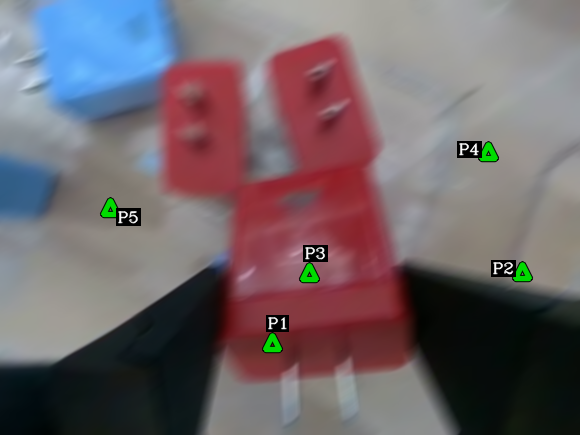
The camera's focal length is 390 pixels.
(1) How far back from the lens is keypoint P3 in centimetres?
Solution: 10 centimetres
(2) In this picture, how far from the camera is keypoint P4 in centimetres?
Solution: 19 centimetres
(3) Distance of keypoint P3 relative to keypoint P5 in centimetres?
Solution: 13 centimetres
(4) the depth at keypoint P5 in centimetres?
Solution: 19 centimetres
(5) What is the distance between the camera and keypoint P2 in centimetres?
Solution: 19 centimetres
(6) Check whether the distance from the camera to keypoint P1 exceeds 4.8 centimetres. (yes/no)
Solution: yes
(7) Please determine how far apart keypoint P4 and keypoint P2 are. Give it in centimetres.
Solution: 6 centimetres
